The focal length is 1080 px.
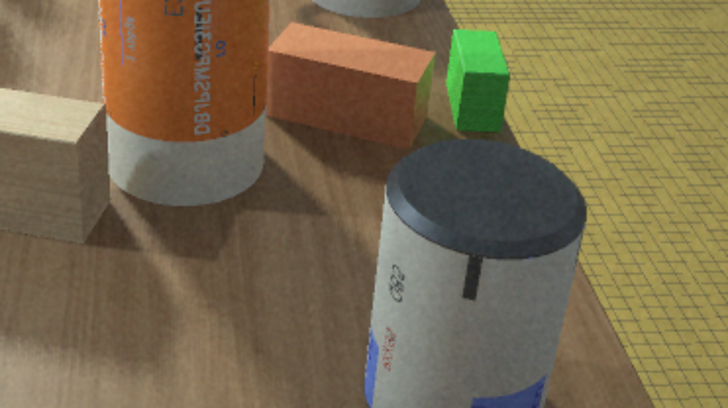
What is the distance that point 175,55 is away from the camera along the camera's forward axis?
0.512m

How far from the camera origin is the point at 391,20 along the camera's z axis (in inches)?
30.18

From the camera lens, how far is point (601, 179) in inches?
84.15

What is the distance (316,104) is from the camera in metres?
0.631

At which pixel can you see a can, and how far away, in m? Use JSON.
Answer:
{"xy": [469, 297], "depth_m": 0.390}

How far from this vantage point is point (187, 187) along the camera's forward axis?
21.97 inches

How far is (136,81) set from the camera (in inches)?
20.67

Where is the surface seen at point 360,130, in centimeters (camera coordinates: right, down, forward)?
(-0.2, -4.3, 63.1)

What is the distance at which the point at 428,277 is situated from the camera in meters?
0.392

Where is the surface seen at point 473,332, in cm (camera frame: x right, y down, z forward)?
(3.9, 4.6, 39.9)

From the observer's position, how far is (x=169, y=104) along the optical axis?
1.733ft
